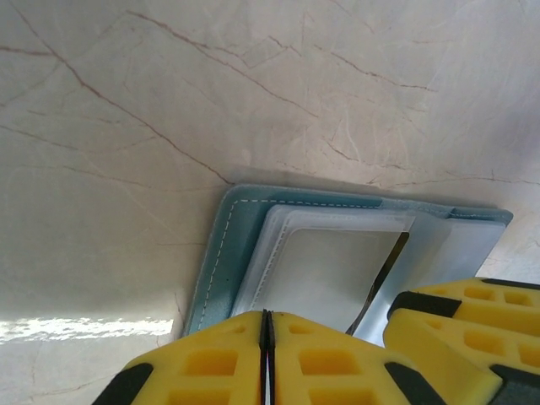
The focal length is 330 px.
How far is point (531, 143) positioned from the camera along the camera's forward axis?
0.148 m

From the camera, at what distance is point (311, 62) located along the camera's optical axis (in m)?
0.079

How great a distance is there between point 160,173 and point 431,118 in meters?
0.088

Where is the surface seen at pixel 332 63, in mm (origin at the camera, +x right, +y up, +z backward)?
(17, 35, -82)

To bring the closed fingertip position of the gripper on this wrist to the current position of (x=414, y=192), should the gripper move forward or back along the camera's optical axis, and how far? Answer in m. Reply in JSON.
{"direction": "forward", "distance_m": 0.033}

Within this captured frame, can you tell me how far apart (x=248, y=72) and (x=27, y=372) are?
0.314ft

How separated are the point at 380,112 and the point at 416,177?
1.44 inches

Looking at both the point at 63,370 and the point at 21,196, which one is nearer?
the point at 21,196

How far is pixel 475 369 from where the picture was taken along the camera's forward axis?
88 millimetres

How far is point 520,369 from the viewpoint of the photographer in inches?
3.40

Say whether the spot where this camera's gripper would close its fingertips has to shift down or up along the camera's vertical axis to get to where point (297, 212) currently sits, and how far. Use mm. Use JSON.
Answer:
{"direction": "up", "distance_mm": 33}

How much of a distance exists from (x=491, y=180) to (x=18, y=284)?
0.176 metres

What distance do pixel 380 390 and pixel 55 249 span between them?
0.072 meters

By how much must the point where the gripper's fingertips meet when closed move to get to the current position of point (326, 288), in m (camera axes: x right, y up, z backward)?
(0.021, 0.004, -0.026)

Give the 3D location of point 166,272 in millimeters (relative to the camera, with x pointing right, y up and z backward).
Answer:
(-27, -19, -91)

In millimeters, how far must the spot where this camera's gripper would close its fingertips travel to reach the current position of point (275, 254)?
21

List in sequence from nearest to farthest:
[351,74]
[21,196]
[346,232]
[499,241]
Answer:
1. [21,196]
2. [351,74]
3. [346,232]
4. [499,241]

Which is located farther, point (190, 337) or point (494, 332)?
point (494, 332)

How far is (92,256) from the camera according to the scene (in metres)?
0.079

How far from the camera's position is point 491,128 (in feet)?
0.418

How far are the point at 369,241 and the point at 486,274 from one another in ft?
0.454

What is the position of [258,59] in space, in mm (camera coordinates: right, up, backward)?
(-1, 32, -73)

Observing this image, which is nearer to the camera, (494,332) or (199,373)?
(199,373)

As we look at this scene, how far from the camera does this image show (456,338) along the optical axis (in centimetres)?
10.0

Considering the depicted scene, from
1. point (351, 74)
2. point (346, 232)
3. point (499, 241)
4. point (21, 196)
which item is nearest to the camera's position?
point (21, 196)

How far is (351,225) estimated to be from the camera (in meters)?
0.104

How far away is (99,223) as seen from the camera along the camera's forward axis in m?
0.075
